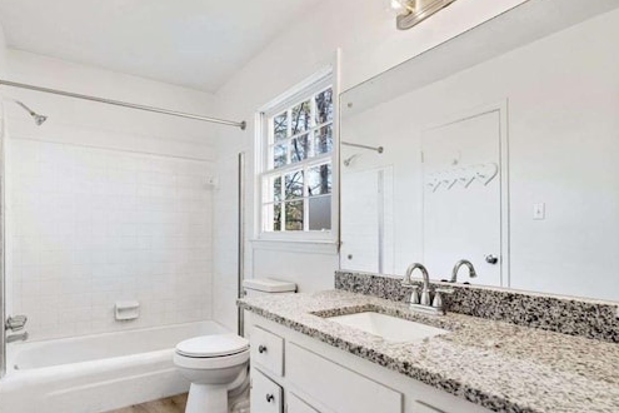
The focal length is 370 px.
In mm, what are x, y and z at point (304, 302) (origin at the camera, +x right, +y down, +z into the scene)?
(-23, 415, 1558)

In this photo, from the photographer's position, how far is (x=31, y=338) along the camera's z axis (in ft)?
8.73

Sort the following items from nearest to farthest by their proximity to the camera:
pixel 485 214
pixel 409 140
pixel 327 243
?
pixel 485 214 → pixel 409 140 → pixel 327 243

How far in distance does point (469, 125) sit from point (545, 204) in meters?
0.41

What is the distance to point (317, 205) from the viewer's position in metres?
2.27

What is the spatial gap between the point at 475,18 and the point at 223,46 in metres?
1.89

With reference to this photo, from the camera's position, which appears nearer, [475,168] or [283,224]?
[475,168]

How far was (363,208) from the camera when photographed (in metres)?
1.83

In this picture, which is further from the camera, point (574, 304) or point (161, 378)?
point (161, 378)

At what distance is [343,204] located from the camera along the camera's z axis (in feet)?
6.40

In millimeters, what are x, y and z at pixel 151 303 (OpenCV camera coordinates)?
(-1400, 864, 3180)

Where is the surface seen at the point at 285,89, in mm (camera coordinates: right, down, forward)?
(-160, -768, 2484)

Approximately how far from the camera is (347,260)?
1.91 metres

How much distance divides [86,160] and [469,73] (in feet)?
9.47

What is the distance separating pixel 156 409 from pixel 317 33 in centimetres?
257

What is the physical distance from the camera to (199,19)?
2.39 metres

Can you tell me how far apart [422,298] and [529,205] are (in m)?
0.50

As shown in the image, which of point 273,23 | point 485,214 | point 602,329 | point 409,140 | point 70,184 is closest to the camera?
point 602,329

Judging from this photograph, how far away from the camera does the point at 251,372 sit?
1.56m

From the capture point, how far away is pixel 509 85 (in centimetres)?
129

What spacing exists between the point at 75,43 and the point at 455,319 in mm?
3039

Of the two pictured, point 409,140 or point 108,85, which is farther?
point 108,85

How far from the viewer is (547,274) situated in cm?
115
